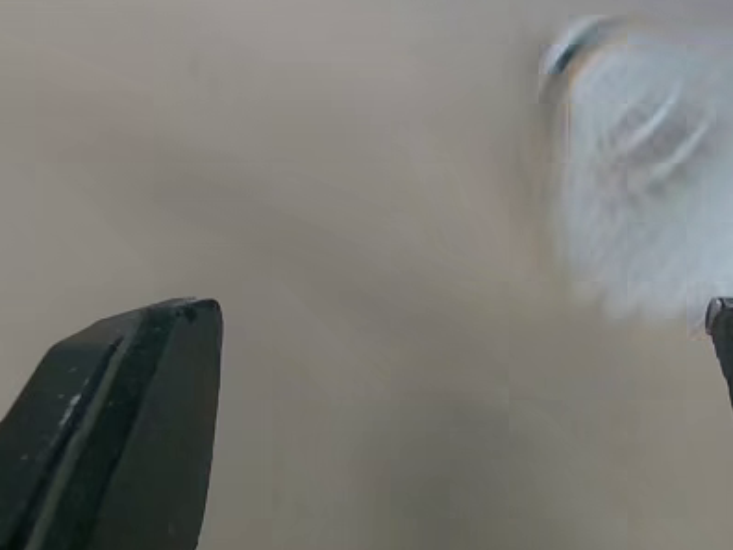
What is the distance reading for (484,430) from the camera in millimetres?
131

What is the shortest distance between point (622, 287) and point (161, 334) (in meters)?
0.117

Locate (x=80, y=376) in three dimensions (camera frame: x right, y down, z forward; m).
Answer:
(-0.027, 0.010, 0.069)

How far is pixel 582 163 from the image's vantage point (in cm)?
17.6

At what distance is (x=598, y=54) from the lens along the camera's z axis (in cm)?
18.6

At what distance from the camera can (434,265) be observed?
0.540ft

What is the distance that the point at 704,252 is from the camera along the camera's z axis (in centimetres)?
16.0

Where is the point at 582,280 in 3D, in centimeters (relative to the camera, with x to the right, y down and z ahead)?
(5.0, 0.1, 16.6)

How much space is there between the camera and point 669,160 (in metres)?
0.174

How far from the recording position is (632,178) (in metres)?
0.173

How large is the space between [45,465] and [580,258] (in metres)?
0.134

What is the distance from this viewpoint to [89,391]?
2.65 inches

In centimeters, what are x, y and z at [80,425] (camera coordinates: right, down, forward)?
(-2.5, 1.3, 6.4)

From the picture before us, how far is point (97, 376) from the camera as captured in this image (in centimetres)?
6.9
